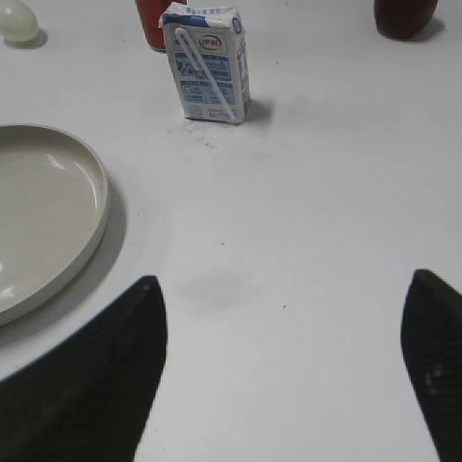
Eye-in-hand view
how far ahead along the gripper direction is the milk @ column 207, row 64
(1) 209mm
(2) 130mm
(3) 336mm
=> 3
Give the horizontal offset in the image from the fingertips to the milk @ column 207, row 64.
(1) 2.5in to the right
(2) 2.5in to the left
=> 2
